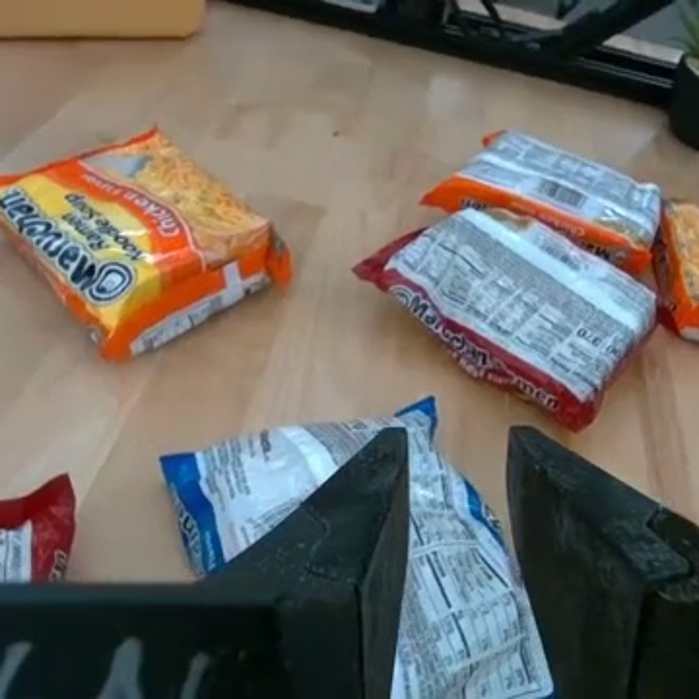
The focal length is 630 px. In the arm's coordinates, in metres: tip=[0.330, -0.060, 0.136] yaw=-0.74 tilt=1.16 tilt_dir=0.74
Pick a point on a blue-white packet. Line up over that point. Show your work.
Blue-white packet: at (284, 476)
Spot straight below the gripper: below the image
Offset right in the image ≈ -0.031 m
Offset up in the image ≈ 0.058 m
Image right, in the arm's axes = (cos(yaw), sin(yaw)) = (cos(-0.74), sin(-0.74)) = (0.738, -0.674)
Image up, in the arm's axes = (-sin(yaw), cos(yaw)) = (0.674, 0.738)
Move = offset right × image right + offset up × image up = -0.031 × (0.738, -0.674) + 0.058 × (0.674, 0.738) = (0.016, 0.064) m
New position = tip + move = (0.330, -0.060) + (0.016, 0.064) = (0.346, 0.004) m
Length of the move = √(0.016² + 0.064²) = 0.066 m
Lined up already (within 0.02 m)? 0.066 ≥ 0.02, so no
